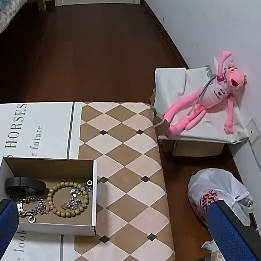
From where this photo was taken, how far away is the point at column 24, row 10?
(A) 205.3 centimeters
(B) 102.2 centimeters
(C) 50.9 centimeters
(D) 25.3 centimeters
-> A
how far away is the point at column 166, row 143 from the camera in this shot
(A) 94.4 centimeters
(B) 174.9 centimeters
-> A
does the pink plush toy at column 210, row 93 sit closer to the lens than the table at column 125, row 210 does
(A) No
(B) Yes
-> A
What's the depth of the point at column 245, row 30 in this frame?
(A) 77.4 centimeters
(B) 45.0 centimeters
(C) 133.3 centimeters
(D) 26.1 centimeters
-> A
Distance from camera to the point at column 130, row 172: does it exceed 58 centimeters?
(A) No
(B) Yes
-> A
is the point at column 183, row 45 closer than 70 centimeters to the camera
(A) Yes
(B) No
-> B
